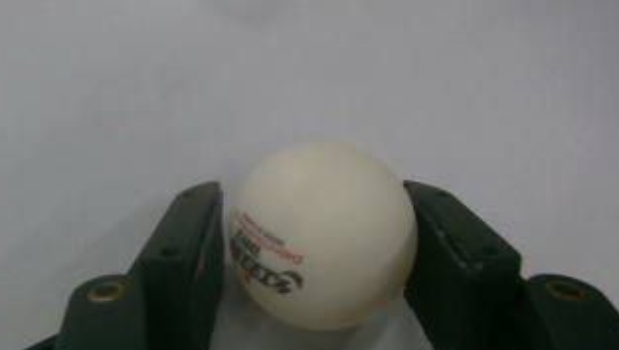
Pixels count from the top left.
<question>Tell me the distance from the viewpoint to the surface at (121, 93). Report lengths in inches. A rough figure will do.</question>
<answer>Somewhere near 5 inches.</answer>
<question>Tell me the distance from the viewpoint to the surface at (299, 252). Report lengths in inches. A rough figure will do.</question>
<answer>Somewhere near 3 inches.</answer>
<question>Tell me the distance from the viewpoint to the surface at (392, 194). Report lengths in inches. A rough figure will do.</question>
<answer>Somewhere near 3 inches.</answer>
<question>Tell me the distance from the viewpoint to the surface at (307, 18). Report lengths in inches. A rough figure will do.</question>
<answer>Somewhere near 6 inches.</answer>
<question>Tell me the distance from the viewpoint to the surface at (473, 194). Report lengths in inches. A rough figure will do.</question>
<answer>Somewhere near 5 inches.</answer>
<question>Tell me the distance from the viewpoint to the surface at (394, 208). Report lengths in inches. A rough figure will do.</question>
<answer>Somewhere near 3 inches.</answer>
